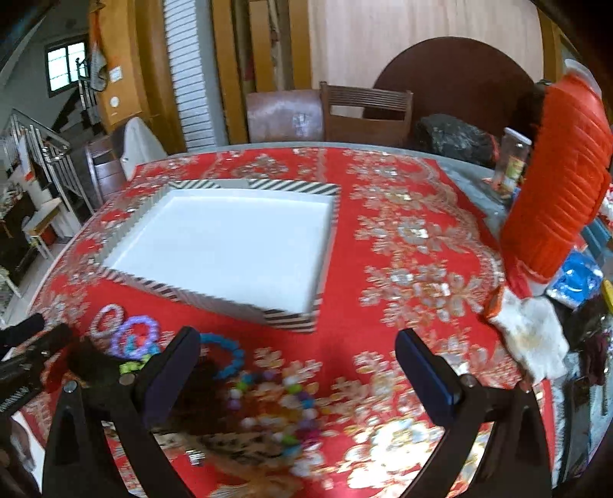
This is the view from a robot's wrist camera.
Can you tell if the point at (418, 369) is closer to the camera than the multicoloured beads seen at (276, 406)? Yep
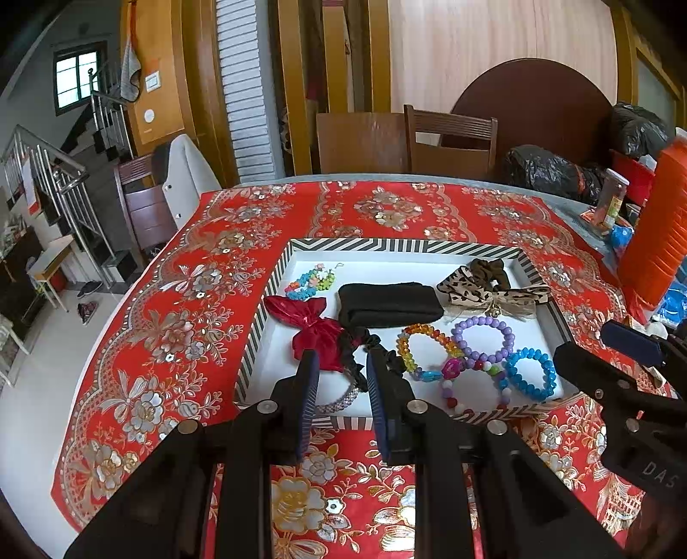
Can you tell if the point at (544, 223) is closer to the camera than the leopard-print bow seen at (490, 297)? Nope
